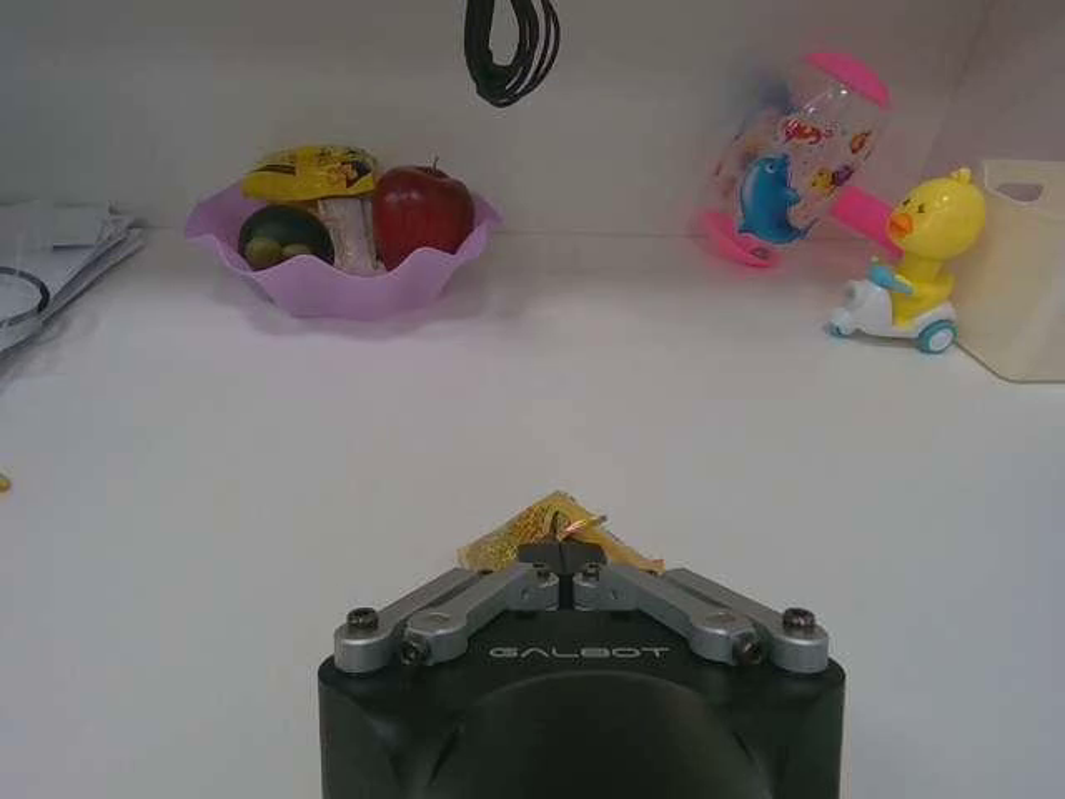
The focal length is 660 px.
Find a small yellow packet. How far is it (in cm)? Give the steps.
Location: (302, 173)
Opposite edges: (244, 180), (377, 166)
Span in pixels = √((377 - 244)² + (180 - 166)²) = 134 px
Real span ≈ 9.2 cm
Depth = focal length · real span / span in pixels = 660 · 9.2 / 134 = 45.3 cm
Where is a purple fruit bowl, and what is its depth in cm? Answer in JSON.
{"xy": [302, 283], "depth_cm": 40.6}
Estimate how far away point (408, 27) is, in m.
0.50
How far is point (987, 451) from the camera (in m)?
0.37
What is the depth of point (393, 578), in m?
0.27
